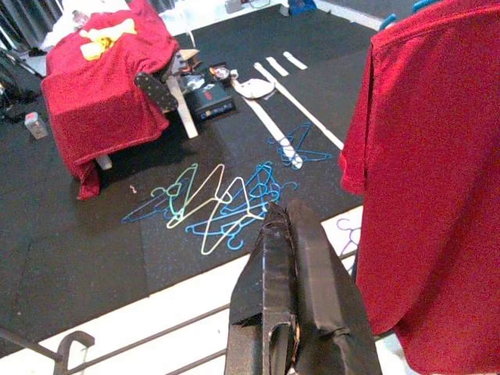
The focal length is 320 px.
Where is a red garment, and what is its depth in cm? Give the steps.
Location: (101, 115)
Edge pixels: (54, 137), (175, 40)
Size in pixels = √((175 - 54)² + (137 - 40)²) = 155 px
Physical size ≈ 62.1 cm
Distance from the camera = focal length · physical size / size in pixels = 320 · 62.1 / 155 = 128.2 cm
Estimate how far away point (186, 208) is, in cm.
124.0
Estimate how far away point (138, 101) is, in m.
1.215
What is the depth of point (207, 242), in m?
1.105
